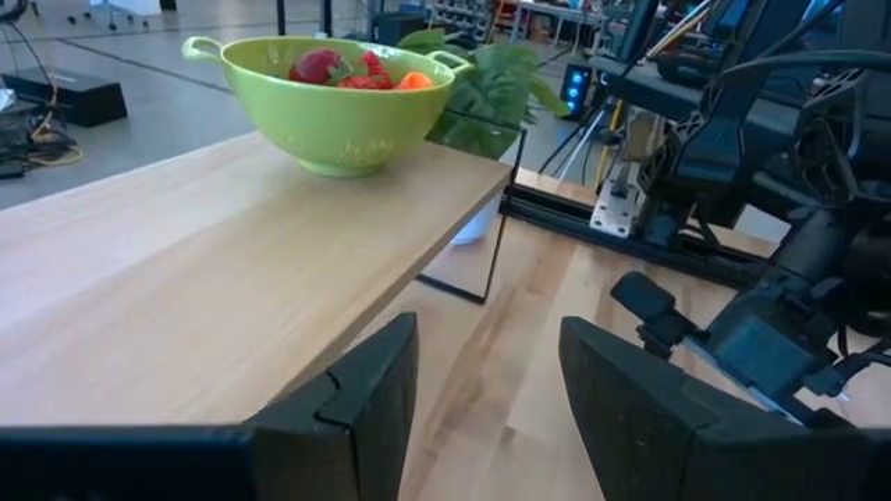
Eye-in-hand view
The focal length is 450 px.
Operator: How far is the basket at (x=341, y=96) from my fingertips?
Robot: Looks like 182 mm.
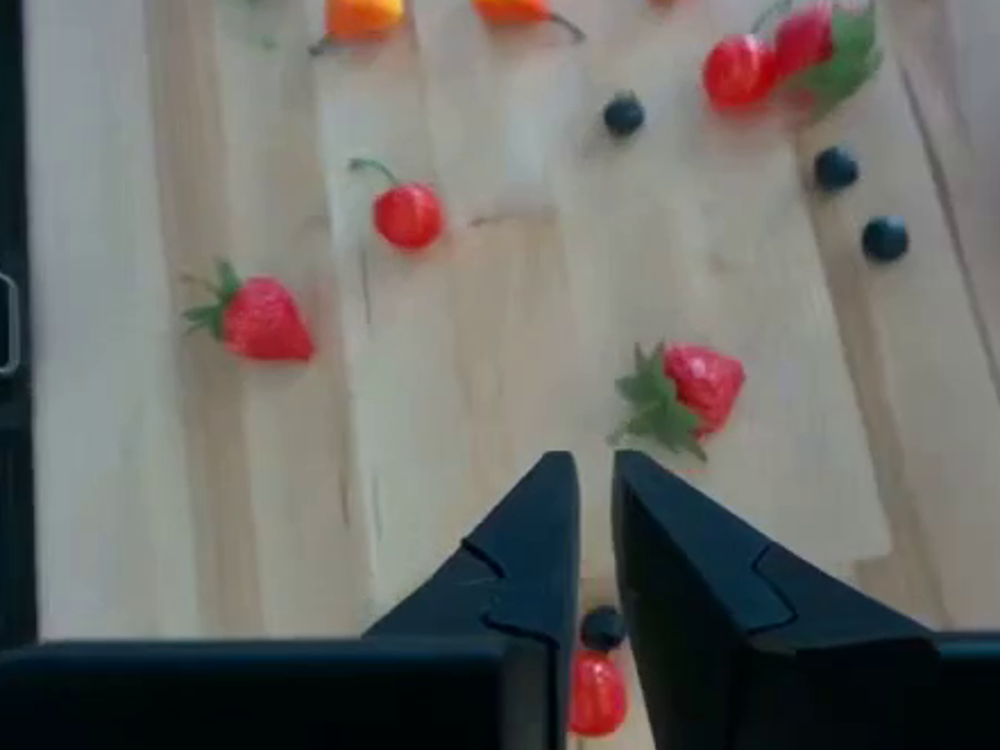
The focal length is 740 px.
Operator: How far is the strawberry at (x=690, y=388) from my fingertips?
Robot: Looks like 128 mm.
